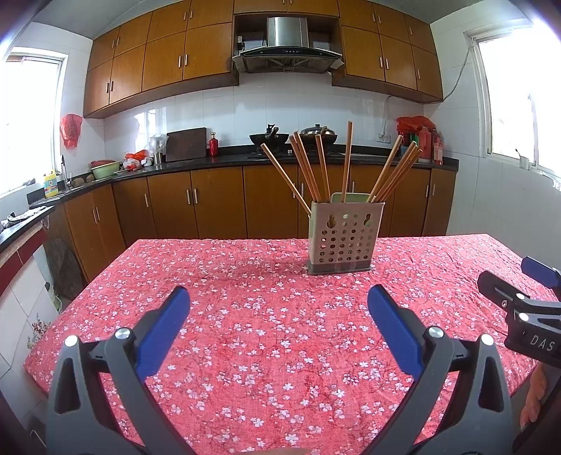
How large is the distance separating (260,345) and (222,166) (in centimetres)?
132.6

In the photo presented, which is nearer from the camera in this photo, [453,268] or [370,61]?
[453,268]

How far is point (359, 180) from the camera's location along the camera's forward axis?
1479 mm

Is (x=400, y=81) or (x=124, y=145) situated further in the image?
(x=124, y=145)

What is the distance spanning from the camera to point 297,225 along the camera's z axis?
5.214 ft

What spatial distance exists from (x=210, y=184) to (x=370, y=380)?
4.768 feet

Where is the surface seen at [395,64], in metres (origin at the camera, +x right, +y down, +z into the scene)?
(1.023, -1.451, 1.282)

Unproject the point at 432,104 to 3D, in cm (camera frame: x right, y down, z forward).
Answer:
(162.4, -132.5, 157.5)

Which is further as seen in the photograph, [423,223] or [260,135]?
[423,223]

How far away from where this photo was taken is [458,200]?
4.853 ft

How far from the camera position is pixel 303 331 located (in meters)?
0.269

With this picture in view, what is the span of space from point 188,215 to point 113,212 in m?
0.710

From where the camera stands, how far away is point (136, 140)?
174.7 cm

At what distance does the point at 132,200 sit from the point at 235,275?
1.532 meters

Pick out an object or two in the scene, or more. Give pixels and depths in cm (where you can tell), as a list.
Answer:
- perforated beige holder [345,238]: 37.1 cm
- wooden chopsticks [323,168]
- tabletop [245,315]: 30.0 cm

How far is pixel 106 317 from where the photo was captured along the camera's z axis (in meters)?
0.253

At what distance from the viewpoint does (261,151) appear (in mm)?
1648

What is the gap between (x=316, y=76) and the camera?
164.5 cm
